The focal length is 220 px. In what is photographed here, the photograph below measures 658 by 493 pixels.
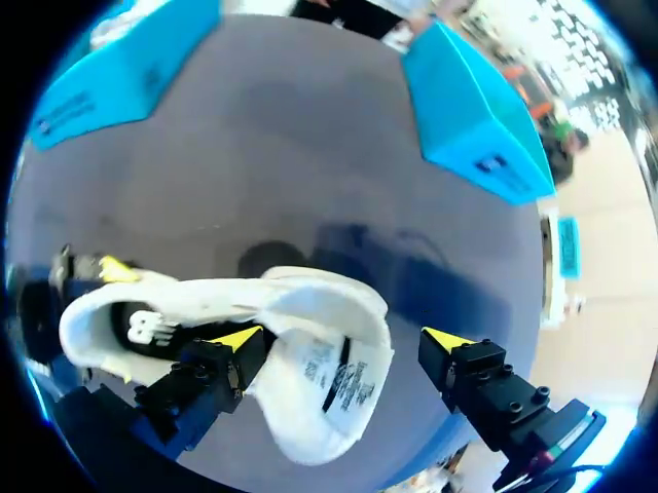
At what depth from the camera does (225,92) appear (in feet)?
0.63

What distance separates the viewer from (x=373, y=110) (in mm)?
276

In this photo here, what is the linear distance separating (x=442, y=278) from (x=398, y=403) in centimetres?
20.0

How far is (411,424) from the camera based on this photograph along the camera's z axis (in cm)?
26.3

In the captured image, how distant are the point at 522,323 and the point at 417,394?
433mm

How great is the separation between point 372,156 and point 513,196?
0.38m

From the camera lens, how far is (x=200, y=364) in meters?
0.06

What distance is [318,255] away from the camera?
22.9 cm

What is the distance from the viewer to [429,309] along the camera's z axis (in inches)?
11.23

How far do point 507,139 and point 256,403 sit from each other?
458 millimetres

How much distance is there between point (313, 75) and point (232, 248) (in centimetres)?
27.2

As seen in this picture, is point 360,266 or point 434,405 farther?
point 434,405

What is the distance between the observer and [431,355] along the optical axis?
0.316ft

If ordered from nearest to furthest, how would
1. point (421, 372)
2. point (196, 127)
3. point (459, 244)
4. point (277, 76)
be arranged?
point (196, 127), point (277, 76), point (421, 372), point (459, 244)

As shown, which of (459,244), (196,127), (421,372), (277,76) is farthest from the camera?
(459,244)

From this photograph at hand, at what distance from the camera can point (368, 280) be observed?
0.819 feet

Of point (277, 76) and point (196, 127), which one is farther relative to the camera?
point (277, 76)

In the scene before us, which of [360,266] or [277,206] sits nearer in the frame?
[277,206]

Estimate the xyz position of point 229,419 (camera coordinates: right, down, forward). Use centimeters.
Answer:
(-13.3, 19.5, 16.9)

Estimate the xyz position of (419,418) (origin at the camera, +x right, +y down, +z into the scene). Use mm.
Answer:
(129, 281, 269)

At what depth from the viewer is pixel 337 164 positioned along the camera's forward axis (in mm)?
245

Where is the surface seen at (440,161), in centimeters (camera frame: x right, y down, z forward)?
(15.7, -14.8, 30.4)

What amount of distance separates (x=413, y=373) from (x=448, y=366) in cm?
23.3
